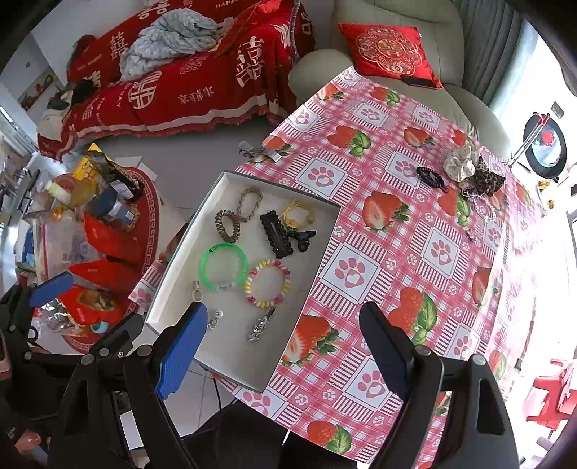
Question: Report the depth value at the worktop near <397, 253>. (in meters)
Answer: About 0.323 m

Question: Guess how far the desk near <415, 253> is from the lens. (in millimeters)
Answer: About 320 mm

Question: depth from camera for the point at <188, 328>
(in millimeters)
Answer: About 93 mm

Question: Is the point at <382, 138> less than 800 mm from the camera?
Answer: Yep

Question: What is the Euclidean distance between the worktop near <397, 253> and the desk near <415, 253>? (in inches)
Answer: About 1.4 in

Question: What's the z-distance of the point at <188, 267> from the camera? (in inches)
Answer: About 13.5 in

